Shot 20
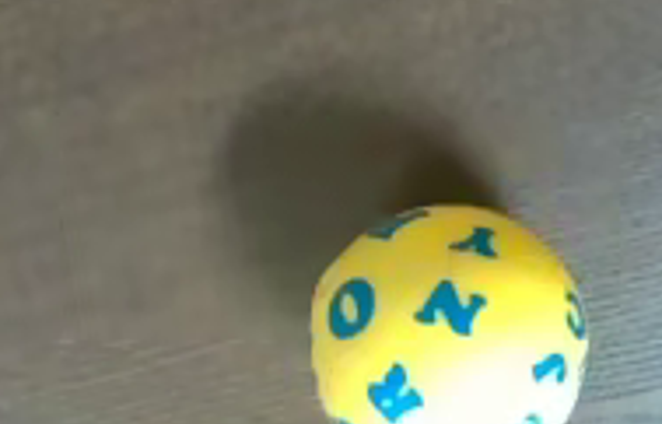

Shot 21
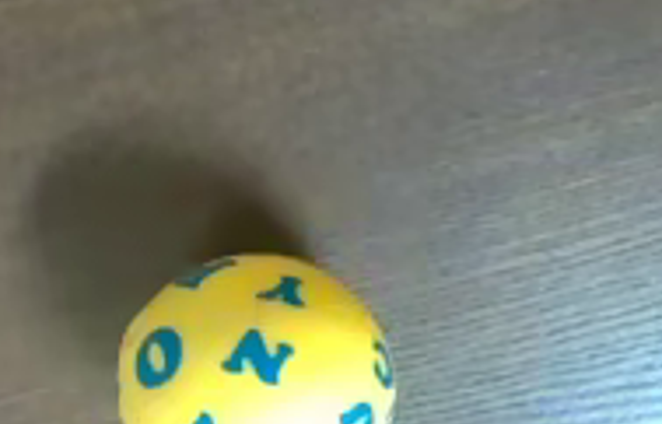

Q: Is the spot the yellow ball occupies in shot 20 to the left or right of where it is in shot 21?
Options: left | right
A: right
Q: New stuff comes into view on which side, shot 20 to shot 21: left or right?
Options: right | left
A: right
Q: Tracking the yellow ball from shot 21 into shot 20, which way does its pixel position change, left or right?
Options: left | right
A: right
